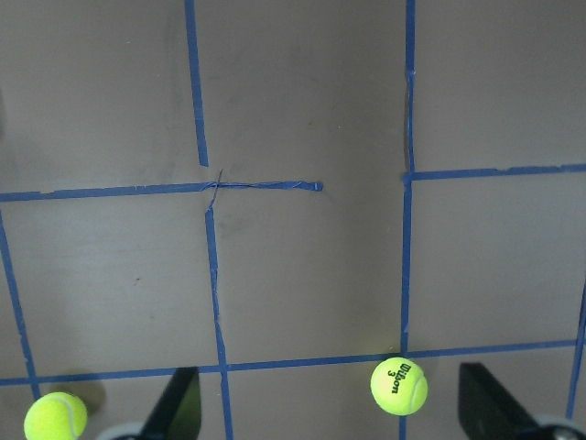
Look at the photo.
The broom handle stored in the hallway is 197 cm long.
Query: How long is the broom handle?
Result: 197 cm
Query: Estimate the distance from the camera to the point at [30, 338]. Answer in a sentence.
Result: It's 53.2 cm away.
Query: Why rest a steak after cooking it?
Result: Resting helps the meat hold on to its juices when it is cut.
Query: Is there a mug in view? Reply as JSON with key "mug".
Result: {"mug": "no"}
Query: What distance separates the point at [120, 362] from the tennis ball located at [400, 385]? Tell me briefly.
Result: Best guess: 35.2 cm.
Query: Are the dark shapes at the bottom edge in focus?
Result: No, they look blurry.
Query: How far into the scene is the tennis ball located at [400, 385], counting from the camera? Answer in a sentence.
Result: That's 50.9 cm.
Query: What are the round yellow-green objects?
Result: Tennis balls
